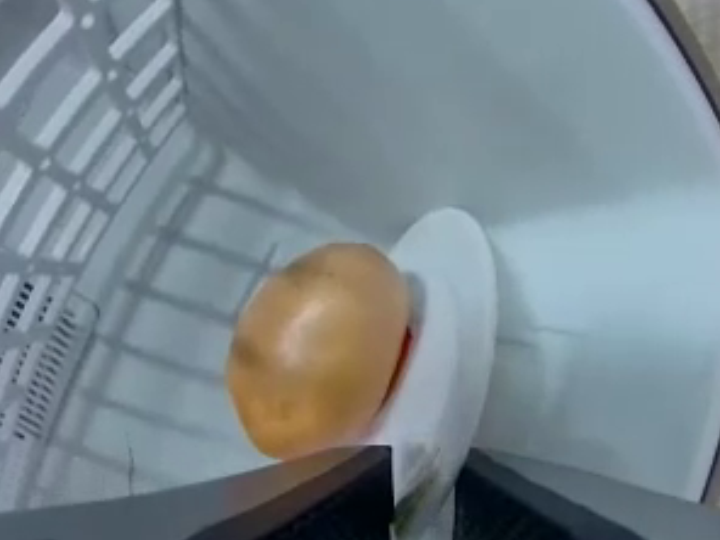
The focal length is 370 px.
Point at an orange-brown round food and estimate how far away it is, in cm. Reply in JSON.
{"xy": [319, 336], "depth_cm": 13.0}
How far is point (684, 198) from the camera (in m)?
0.096
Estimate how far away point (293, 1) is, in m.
0.087
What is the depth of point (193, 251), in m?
0.201
